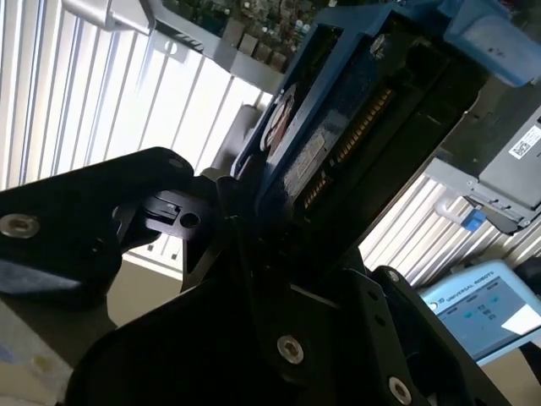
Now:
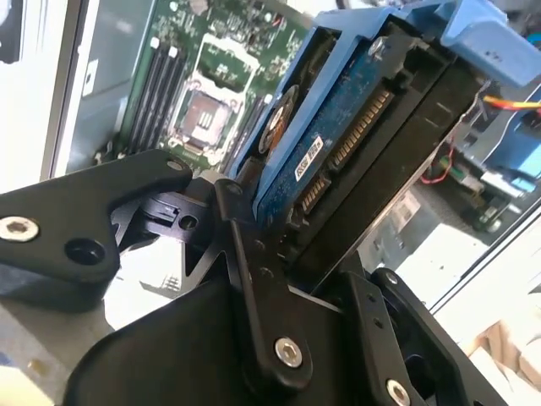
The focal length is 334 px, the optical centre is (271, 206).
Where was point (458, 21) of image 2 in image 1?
moved
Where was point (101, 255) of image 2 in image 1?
on the gripper
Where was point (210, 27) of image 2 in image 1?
out of view
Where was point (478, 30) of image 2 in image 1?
moved
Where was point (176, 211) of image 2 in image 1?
moved
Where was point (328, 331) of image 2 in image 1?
on the gripper
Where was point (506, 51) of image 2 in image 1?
moved
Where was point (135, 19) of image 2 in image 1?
out of view
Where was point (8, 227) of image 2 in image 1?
on the gripper
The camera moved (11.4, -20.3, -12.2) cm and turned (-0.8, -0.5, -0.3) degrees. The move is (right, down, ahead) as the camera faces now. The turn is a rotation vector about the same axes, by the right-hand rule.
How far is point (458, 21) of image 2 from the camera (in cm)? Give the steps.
Same point in image 1: it moved, so can't triangulate
Estimated depth ≈ 7.1 cm
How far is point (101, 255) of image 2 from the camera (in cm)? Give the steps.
Same point in image 1: it moves with the camera, so can't triangulate
Estimated depth ≈ 6.7 cm
